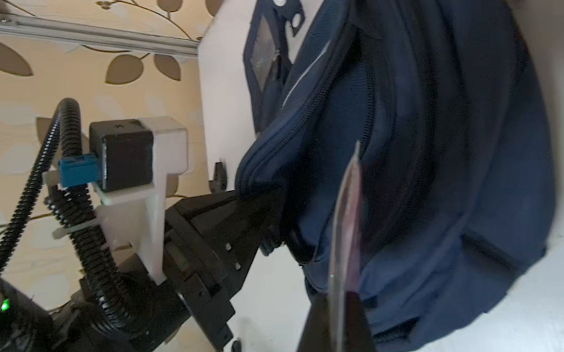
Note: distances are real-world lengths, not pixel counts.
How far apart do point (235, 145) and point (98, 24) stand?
46.5cm

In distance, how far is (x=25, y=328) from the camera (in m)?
0.21

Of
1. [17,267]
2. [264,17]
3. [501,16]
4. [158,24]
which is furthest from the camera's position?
[158,24]

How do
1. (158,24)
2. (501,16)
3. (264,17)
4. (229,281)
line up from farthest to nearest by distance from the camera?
(158,24)
(264,17)
(229,281)
(501,16)

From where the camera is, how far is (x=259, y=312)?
669 mm

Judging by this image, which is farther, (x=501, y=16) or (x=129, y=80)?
(x=129, y=80)

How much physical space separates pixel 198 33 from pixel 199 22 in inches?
2.13

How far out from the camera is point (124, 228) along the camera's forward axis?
24.5cm

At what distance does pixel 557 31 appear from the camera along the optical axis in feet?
0.66

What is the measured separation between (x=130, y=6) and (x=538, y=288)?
35.13 inches

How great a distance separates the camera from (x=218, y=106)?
80.8cm

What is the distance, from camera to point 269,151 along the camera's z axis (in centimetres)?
27.5

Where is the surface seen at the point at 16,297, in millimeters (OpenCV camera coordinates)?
(-133, 55, 213)

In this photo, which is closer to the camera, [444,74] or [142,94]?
[444,74]

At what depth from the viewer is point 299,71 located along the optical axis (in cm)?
28.3

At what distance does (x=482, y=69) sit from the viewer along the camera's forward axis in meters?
0.20

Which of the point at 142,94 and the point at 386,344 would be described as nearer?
the point at 386,344

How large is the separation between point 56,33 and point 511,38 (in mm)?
950

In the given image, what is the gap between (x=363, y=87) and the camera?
23.4 cm

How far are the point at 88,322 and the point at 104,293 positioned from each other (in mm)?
23

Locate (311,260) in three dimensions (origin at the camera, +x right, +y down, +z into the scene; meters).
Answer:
(0.026, 0.062, 0.291)

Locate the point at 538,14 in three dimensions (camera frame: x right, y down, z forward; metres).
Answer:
(0.187, -0.110, 0.210)

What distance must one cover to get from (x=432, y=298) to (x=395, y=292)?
2.9 centimetres
